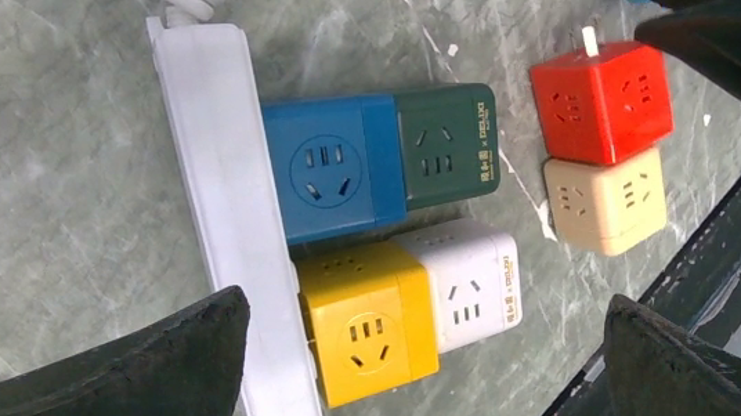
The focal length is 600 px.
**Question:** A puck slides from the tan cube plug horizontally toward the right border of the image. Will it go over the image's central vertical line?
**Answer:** no

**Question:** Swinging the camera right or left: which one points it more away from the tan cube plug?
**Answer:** left

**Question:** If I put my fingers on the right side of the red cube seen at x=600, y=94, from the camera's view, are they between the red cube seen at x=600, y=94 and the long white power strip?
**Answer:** no

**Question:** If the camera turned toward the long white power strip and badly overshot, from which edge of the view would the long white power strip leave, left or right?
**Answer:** right

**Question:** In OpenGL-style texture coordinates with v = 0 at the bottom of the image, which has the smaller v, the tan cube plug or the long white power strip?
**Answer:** the tan cube plug

